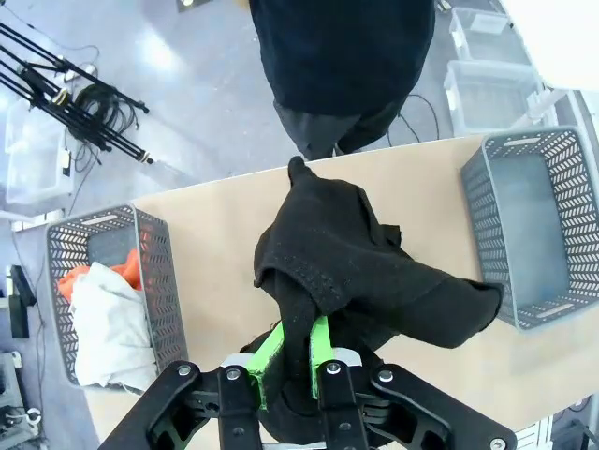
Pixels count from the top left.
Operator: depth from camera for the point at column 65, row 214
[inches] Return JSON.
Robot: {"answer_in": 64.6}
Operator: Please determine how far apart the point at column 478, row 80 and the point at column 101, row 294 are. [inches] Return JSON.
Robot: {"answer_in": 69.4}
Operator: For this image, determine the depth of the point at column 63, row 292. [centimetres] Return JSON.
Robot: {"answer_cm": 50.2}
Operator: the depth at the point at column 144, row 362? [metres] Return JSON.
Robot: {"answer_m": 0.421}
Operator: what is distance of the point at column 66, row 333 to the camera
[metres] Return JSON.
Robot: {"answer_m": 0.503}
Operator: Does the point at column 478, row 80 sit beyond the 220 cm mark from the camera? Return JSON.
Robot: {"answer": false}
